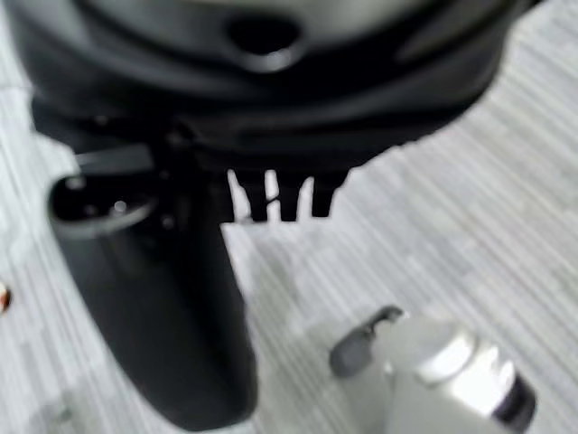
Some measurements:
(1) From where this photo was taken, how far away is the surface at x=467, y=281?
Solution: ~587 millimeters.
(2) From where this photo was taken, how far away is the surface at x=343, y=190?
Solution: ~681 millimeters.
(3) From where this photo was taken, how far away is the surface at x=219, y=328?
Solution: ~76 millimeters.
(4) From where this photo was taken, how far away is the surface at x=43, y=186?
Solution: ~871 millimeters.
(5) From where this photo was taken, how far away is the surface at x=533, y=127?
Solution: ~639 millimeters.
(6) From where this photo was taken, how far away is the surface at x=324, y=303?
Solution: ~624 millimeters.
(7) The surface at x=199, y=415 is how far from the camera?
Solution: ~85 millimeters.
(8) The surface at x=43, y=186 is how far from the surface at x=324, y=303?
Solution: ~958 millimeters.
